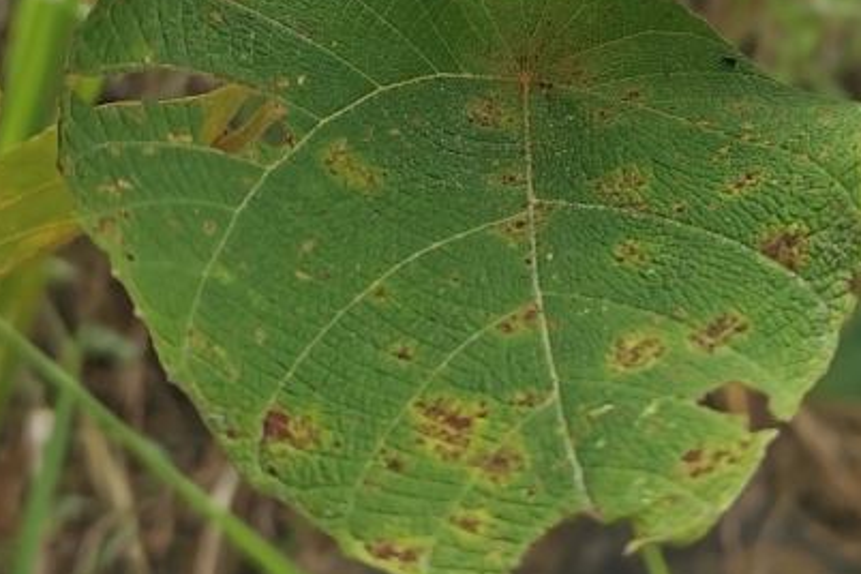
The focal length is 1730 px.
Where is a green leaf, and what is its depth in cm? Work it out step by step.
Pixel: (470, 234)
Edge pixels: (76, 63), (812, 380)
Span in the image = sqrt((812 - 76)^2 + (380 - 63)^2) = 801 px
Physical span ≈ 5.3 cm
Distance from the camera = focal length * physical span / span in the image = 1730 * 5.3 / 801 = 11.4 cm
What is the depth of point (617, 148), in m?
0.123
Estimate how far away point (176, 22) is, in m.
0.120
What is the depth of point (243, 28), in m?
0.122
